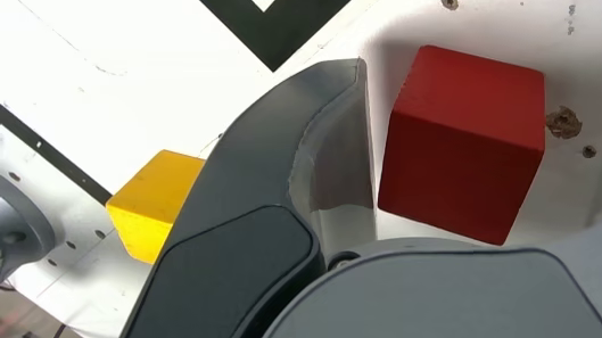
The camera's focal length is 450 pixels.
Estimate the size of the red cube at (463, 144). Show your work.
Physical span: about 5.4 cm
Edge pixels: (443, 229), (485, 59)
Span in the image = sqrt((485 - 443)^2 + (229 - 59)^2) = 175 px
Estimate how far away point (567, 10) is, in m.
0.128
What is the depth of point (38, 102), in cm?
24.6
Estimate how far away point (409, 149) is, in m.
0.121
